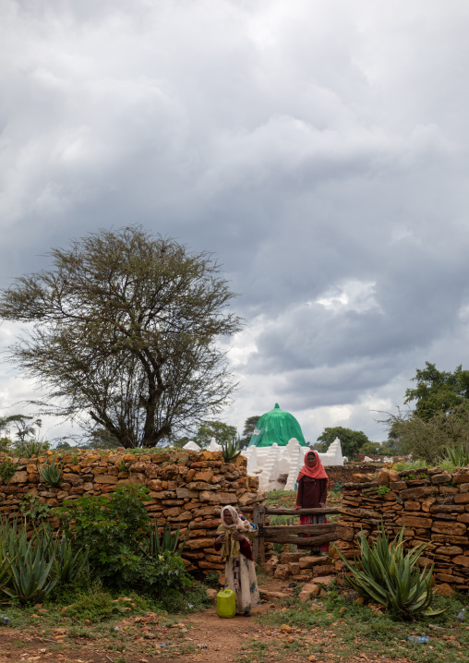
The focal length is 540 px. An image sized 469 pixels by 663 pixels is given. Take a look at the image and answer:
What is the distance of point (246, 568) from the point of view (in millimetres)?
7164

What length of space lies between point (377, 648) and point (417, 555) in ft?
4.84

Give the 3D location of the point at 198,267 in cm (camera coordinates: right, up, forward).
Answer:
(-140, 246, 2081)

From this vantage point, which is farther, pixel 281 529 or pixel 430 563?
pixel 281 529

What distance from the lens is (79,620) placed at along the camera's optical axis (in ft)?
19.7

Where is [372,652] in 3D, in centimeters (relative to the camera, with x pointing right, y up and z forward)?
(136, -317, 536)

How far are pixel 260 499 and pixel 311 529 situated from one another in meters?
1.15

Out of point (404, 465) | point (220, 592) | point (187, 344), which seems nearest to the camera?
point (220, 592)

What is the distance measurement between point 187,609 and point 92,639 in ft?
6.06

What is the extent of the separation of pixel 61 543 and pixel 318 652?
12.0 ft

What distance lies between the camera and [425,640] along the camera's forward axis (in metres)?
5.61

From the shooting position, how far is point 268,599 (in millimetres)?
7539

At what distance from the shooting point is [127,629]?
5.86m

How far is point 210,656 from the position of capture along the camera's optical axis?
5.33 meters

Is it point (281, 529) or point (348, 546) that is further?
point (281, 529)

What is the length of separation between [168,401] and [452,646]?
15.5 metres

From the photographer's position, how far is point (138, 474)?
9.07 meters

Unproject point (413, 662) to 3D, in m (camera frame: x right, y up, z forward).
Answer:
(1.69, -3.12, 5.12)

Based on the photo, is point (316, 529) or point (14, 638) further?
point (316, 529)

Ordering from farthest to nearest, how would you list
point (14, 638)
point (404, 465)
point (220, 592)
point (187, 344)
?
point (187, 344)
point (404, 465)
point (220, 592)
point (14, 638)

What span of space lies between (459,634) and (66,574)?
4714 millimetres

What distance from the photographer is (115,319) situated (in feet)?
64.1

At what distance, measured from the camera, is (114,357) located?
19641mm
